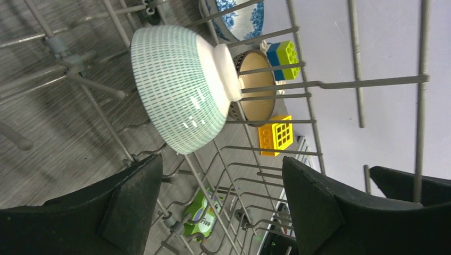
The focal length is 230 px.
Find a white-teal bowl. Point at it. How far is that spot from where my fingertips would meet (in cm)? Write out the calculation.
Where the fingertips would meet: pixel (221, 156), depth ≈ 14.9 cm
White-teal bowl: pixel (185, 75), depth ≈ 15.3 cm
Forward = object depth − fingertip depth = 15.3 − 14.9 = 0.4 cm
Right of the fingertips ≈ -2.4 cm
Down from the fingertips ≈ -5.3 cm
Distance = √(forward² + right² + down²) = √(0.4² + (-2.4)² + (-5.3)²) = 5.8 cm
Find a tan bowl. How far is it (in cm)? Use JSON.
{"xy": [251, 60], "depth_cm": 33.0}
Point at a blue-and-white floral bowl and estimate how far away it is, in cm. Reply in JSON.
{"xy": [239, 26], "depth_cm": 34.9}
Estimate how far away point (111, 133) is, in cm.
22.1
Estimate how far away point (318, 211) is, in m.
0.088
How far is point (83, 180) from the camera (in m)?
0.210
